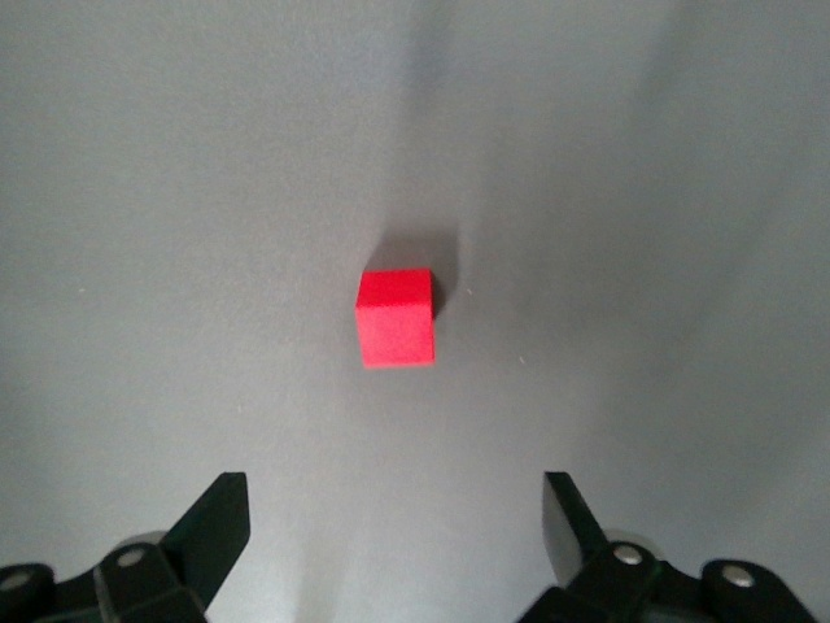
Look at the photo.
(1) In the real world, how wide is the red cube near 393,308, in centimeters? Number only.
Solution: 3
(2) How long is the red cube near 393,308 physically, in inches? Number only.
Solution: 2
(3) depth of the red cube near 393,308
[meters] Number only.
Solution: 0.23
